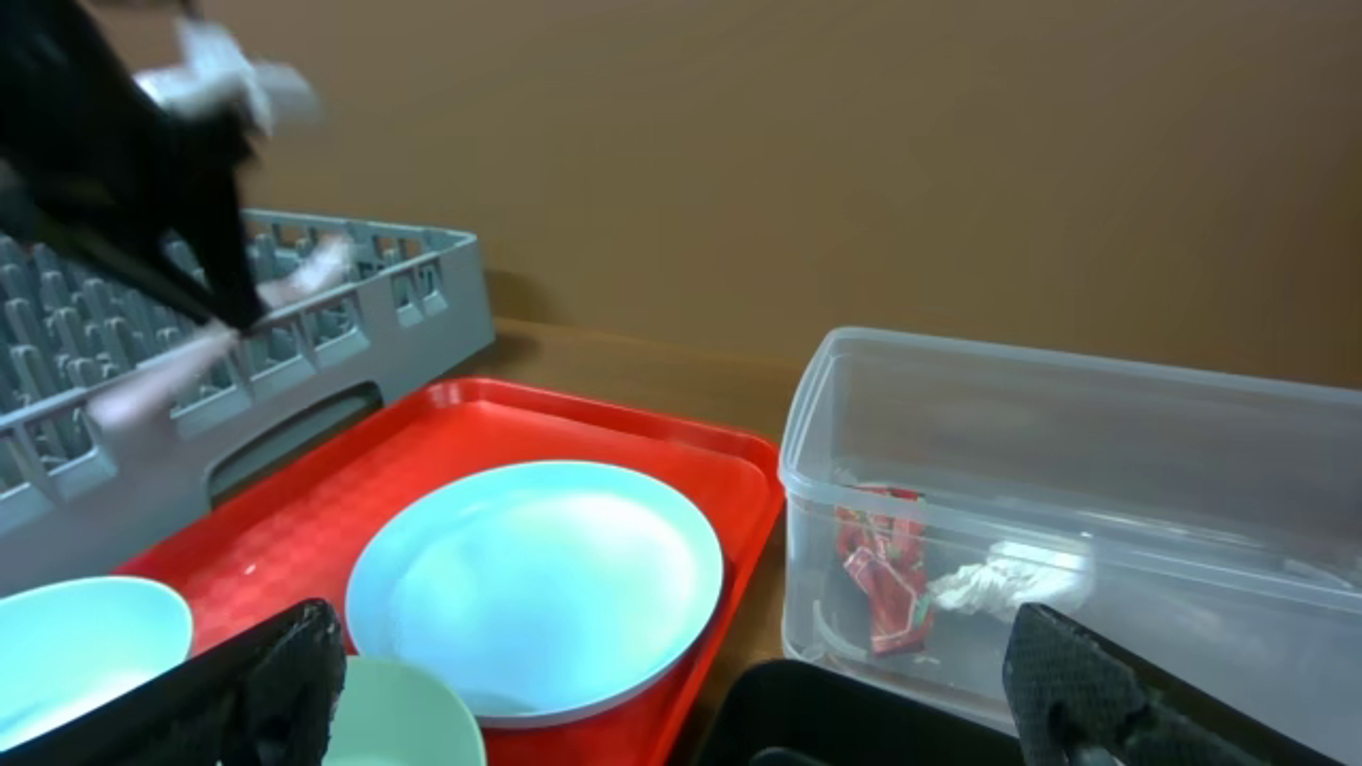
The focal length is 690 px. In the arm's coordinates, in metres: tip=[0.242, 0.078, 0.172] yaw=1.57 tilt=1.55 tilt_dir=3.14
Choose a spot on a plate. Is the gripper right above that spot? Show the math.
Plate: pixel (537, 584)
Where the gripper would land: below the image
Error right in the image ≈ -0.070 m
Error up in the image ≈ 0.209 m
Image right, in the arm's axes = (cos(yaw), sin(yaw)) = (cos(1.57), sin(1.57)) = (0.001, 1.000)
Image up, in the arm's axes = (-sin(yaw), cos(yaw)) = (-1.000, 0.001)
Move = error right * image right + error up * image up = -0.070 * (0.001, 1.000) + 0.209 * (-1.000, 0.001) = (-0.209, -0.070) m
Target = tip + move = (0.242, 0.078) + (-0.209, -0.070) = (0.033, 0.008) m
Length of the move = sqrt((-0.209)^2 + (-0.070)^2) = 0.220 m
Lined up (within 0.02 m)? 0.220 >= 0.02, so no
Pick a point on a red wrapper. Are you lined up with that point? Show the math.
Red wrapper: pixel (877, 539)
Where the gripper would land: below the image
Error right in the image ≈ 0.081 m
Error up in the image ≈ 0.150 m
Image right, in the arm's axes = (cos(yaw), sin(yaw)) = (cos(1.57), sin(1.57)) = (0.001, 1.000)
Image up, in the arm's axes = (-sin(yaw), cos(yaw)) = (-1.000, 0.001)
Move = error right * image right + error up * image up = 0.081 * (0.001, 1.000) + 0.150 * (-1.000, 0.001) = (-0.150, 0.081) m
Target = tip + move = (0.242, 0.078) + (-0.150, 0.081) = (0.092, 0.159) m
Length of the move = sqrt((-0.150)^2 + 0.081^2) = 0.170 m
Lined up (within 0.02 m)? 0.170 >= 0.02, so no
